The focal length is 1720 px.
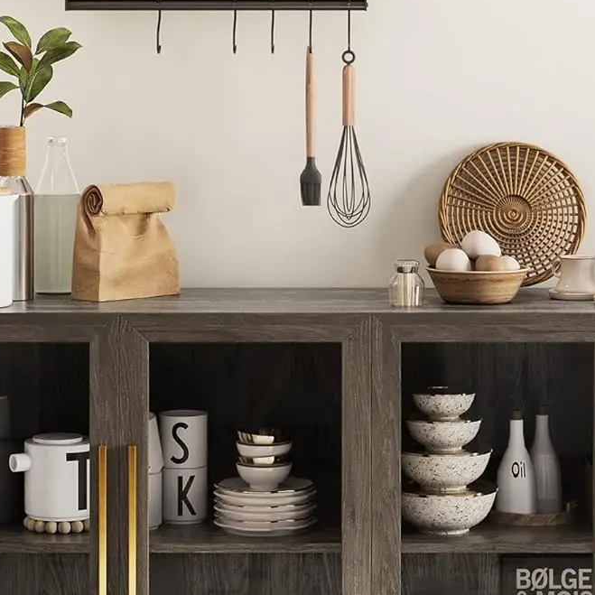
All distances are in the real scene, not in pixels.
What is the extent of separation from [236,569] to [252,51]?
1038 mm

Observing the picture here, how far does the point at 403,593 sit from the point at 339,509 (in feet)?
0.62

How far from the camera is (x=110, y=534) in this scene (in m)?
3.05

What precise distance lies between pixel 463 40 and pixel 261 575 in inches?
44.5

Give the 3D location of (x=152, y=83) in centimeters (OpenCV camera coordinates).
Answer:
(-29, -43, 345)

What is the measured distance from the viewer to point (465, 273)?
3.07 m

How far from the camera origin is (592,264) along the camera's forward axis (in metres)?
3.14

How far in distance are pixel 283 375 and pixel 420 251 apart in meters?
0.51

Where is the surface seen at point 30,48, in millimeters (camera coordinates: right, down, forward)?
(-504, -470, 3283)

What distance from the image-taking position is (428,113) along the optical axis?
3.42 meters

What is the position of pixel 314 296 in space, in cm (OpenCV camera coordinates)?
(3, 0, 330)

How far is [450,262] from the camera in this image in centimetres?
309

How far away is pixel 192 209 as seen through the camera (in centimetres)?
345

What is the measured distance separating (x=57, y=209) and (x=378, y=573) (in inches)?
35.8

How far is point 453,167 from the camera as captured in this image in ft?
11.2

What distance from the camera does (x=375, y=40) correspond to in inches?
134

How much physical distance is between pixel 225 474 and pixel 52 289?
49cm

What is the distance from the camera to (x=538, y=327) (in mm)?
2988
